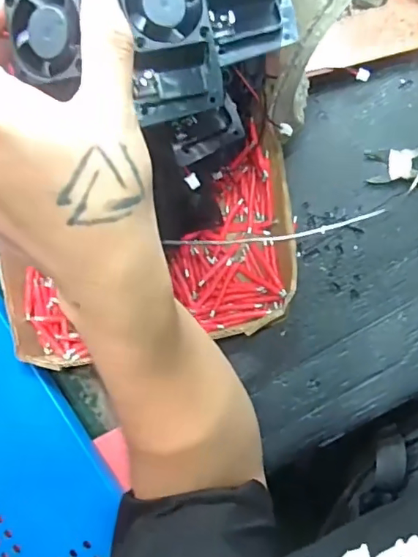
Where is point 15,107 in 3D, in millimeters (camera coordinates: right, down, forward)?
(-73, -66, 195)

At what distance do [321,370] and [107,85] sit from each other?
0.984 ft

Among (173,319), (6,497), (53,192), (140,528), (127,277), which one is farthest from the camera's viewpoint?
(6,497)

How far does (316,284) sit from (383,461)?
0.151 meters

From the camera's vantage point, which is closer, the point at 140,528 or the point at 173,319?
the point at 173,319

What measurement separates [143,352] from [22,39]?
0.154 m

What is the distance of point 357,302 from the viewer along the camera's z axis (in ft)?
1.376

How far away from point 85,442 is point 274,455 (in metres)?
0.163

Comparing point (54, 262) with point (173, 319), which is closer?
point (54, 262)

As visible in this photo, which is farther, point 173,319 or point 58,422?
point 58,422

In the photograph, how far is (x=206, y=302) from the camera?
41.5 centimetres

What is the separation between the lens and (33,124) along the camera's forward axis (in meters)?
0.195

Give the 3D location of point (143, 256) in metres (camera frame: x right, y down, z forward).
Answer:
(-0.028, -0.010, 0.222)

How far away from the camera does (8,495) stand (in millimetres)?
462

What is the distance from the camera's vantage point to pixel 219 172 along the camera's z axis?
1.358ft

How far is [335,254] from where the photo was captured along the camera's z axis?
42.3cm

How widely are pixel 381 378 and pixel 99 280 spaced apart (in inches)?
11.15

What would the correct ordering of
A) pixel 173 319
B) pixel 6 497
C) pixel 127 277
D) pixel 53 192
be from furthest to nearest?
pixel 6 497, pixel 173 319, pixel 127 277, pixel 53 192

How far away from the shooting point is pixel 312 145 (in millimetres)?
426

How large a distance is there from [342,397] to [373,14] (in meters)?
0.314

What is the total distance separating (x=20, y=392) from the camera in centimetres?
45.0

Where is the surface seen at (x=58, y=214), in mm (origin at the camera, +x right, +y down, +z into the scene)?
(-59, -25, 202)

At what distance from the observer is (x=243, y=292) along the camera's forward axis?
41.5 centimetres
